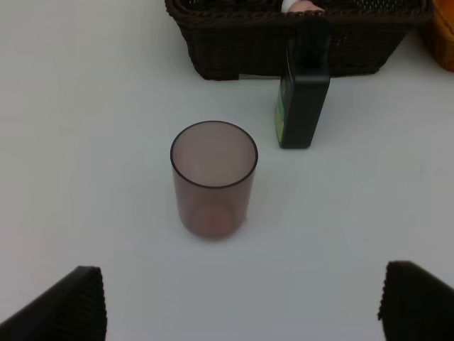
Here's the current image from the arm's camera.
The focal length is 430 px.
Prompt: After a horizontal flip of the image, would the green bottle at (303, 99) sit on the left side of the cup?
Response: yes

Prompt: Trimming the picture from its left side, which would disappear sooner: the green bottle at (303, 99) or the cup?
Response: the cup

